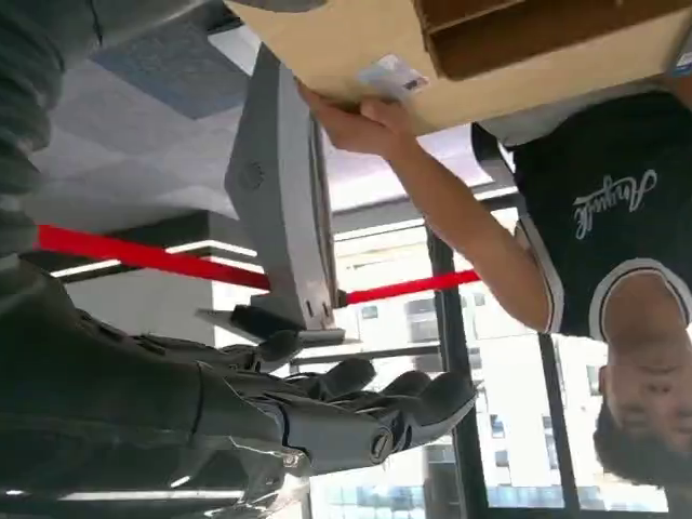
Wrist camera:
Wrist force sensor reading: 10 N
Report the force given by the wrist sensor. The wrist force sensor reads 10 N.
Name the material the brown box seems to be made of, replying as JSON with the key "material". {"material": "cardboard"}
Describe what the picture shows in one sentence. An upside-down view shows a dark robotic hand near a grey object and a red bar, while a person in a black sleeveless top holds a cardboard box in front of large windows.
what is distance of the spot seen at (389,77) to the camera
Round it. 53 centimetres.
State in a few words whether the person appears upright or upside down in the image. Upside down
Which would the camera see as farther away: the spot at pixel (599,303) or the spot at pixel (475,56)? The spot at pixel (599,303).
